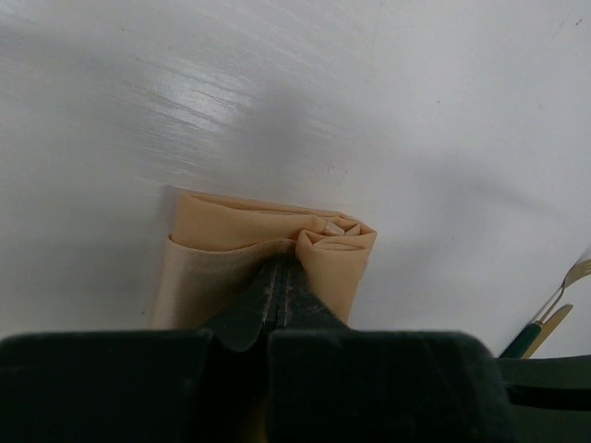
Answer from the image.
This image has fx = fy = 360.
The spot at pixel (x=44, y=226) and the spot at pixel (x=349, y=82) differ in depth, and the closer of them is the spot at pixel (x=44, y=226).
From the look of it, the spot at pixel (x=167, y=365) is 3 cm from the camera.
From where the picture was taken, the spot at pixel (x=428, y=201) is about 19 cm away.
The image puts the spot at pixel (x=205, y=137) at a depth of 12 cm.
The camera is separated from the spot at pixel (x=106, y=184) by 11 cm.
